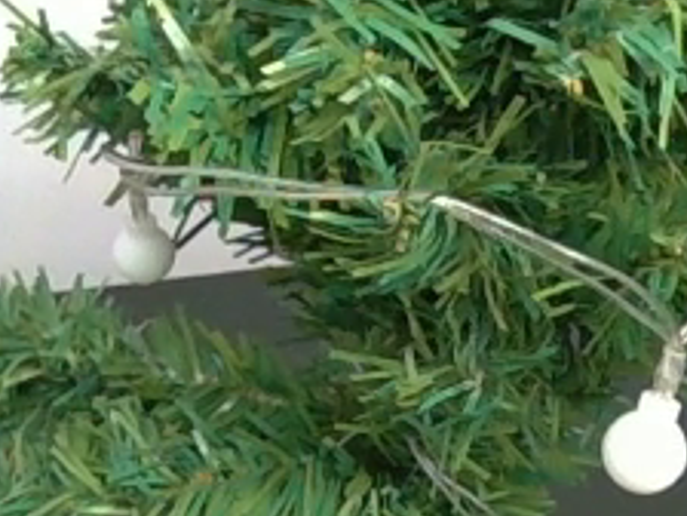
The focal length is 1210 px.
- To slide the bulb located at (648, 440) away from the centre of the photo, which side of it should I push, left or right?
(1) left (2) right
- (1)
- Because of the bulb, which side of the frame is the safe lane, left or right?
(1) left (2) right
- (1)
